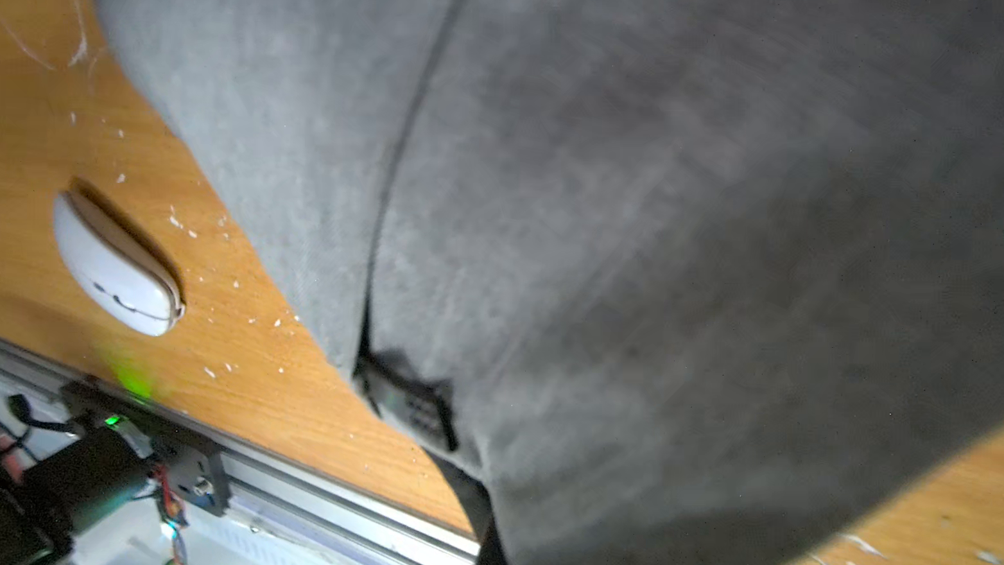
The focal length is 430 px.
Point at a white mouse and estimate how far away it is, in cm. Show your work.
Position in the image: (117, 262)
Opposite edges: (53, 211), (172, 325)
Size in pixels = sqrt((172 - 53)**2 + (325 - 211)**2) = 165 px
Real size ~ 10.5 cm
Distance from the camera = focal length * real size / size in pixels = 430 * 10.5 / 165 = 27.4 cm
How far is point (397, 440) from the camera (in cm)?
26.5
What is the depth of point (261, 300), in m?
0.27
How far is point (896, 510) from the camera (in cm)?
16.1
